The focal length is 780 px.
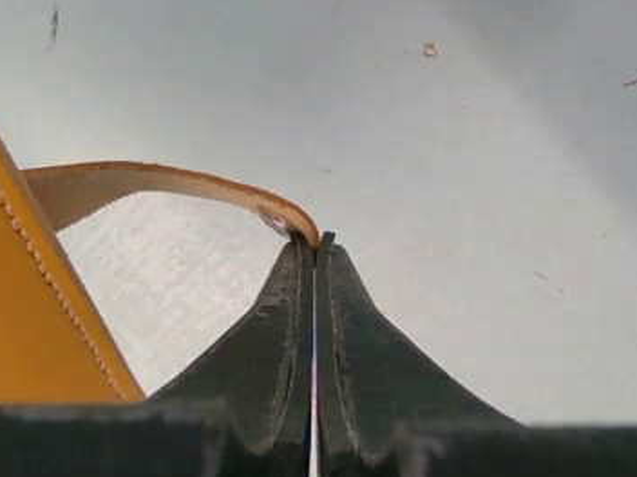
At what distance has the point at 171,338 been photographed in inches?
10.31

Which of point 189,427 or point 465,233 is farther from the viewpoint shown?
point 465,233

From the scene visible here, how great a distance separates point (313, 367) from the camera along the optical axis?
0.298 ft

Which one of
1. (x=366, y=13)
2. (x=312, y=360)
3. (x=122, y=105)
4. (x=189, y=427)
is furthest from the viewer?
(x=122, y=105)

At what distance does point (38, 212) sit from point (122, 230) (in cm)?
15.6

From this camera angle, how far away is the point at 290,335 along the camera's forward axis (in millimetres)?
98

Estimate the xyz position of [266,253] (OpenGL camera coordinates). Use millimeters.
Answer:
(-16, -4, -247)

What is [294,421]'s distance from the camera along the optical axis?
2.86 inches

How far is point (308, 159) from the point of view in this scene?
0.237 m

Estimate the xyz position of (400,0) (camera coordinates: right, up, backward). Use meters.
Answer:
(0.024, 0.068, -0.219)

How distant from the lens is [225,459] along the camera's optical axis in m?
0.036

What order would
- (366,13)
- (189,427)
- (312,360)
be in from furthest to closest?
(366,13)
(312,360)
(189,427)

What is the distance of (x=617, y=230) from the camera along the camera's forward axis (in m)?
0.226

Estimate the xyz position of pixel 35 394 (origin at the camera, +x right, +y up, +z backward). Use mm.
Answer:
(-49, -27, -138)

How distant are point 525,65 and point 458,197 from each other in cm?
4.3

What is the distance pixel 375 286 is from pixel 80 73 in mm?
114

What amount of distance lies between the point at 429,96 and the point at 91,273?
12.5cm

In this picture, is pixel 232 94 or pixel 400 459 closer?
pixel 400 459

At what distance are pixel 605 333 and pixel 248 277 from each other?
4.33 inches

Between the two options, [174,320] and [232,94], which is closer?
[232,94]

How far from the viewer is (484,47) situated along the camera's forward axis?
0.716 feet

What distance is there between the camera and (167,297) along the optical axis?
0.258 metres
